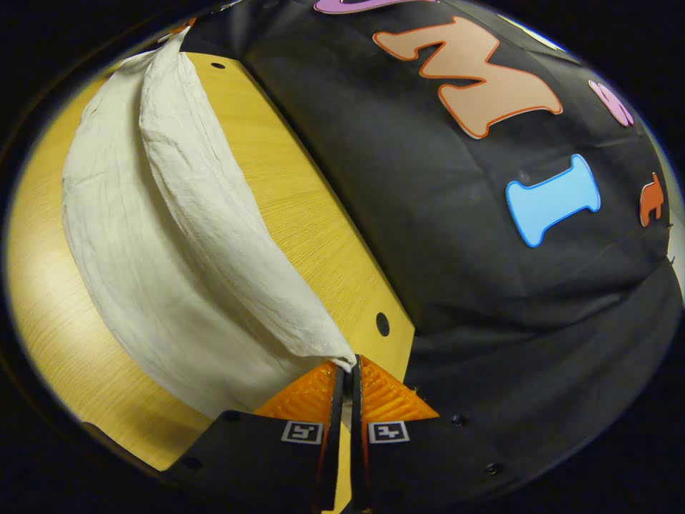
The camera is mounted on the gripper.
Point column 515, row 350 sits 51.2 cm from the camera.
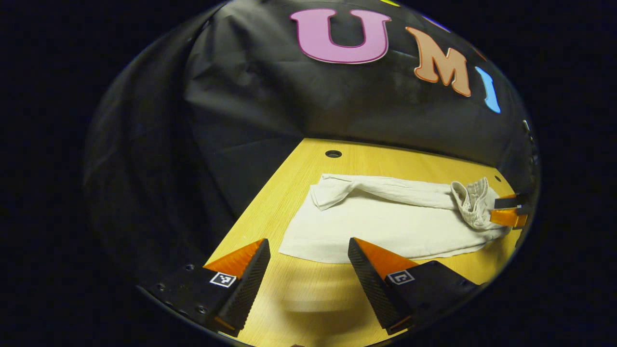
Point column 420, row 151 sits 52.3 cm from the camera.
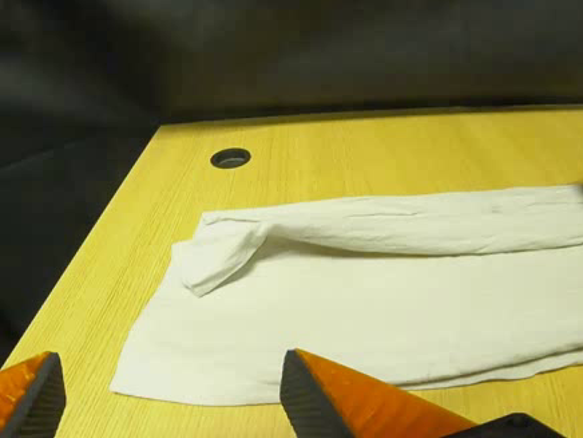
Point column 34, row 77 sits 51.6 cm from the camera.
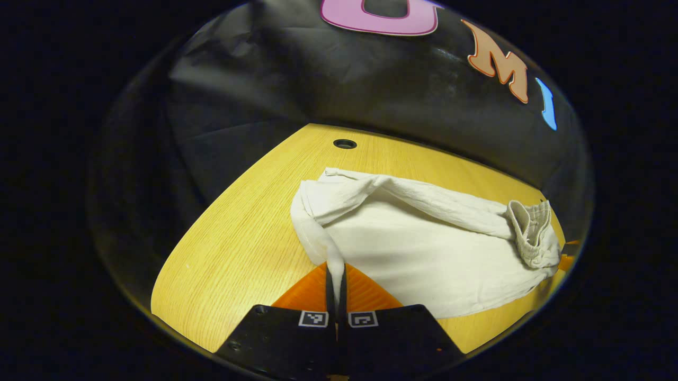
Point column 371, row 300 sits 8.1 cm from the camera.
